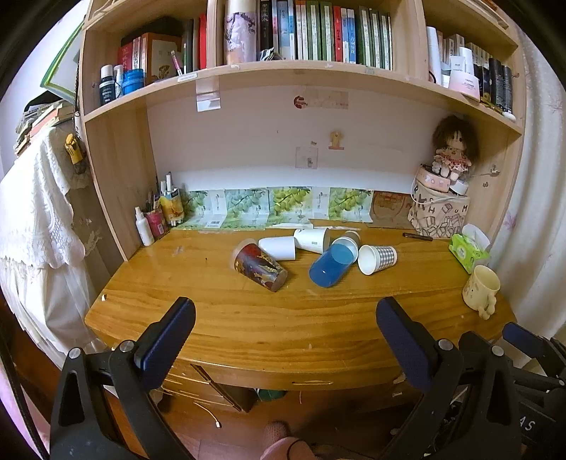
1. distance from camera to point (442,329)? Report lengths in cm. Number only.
34.3
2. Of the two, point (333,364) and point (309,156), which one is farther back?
point (309,156)
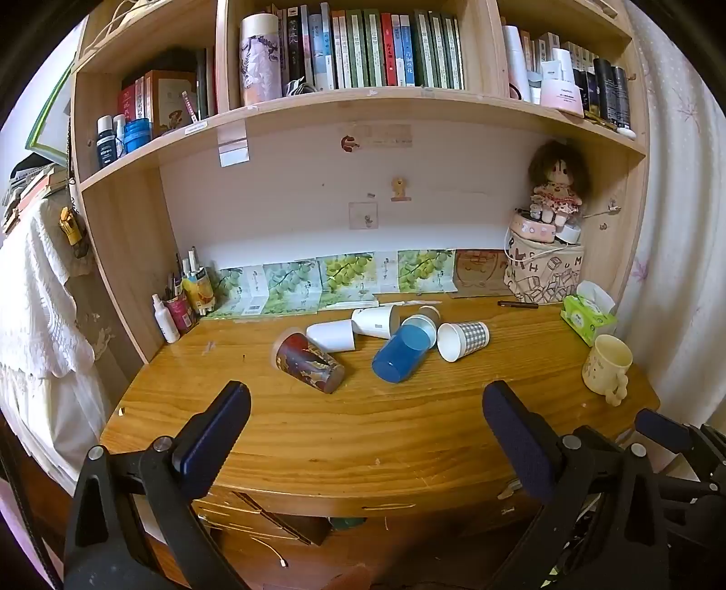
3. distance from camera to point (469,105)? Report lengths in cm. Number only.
31.1
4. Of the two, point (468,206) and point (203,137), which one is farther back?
point (468,206)
